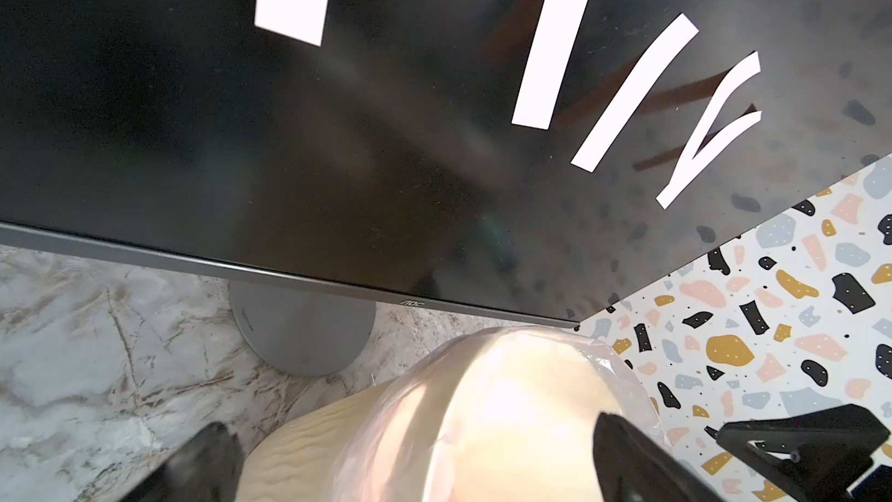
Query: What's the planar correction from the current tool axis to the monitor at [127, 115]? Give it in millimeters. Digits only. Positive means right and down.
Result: (-112, -61)
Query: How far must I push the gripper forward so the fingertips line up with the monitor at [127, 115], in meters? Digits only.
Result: 0.082
